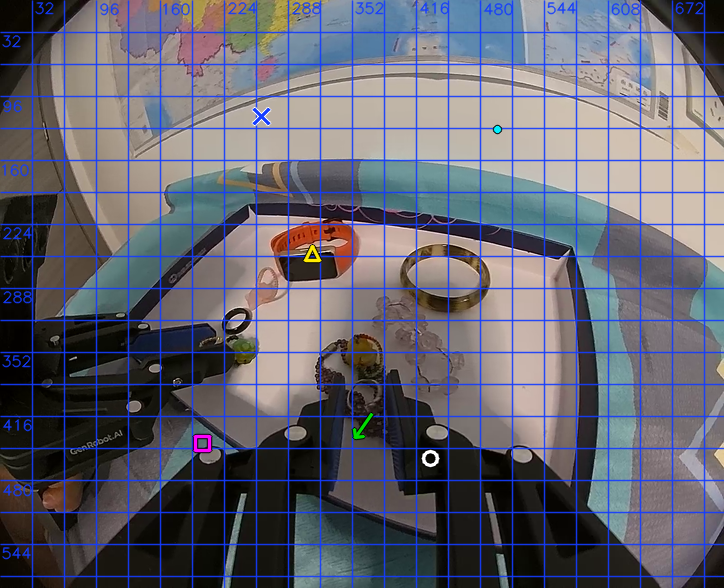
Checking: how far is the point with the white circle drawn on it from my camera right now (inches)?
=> 2.8 in
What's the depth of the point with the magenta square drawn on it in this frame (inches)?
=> 5.0 in
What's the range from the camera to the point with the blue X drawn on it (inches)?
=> 10.7 in
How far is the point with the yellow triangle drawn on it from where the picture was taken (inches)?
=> 7.3 in
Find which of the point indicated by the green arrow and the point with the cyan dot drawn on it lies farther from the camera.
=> The point with the cyan dot drawn on it
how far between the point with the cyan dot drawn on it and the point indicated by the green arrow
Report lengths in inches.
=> 10.5 in
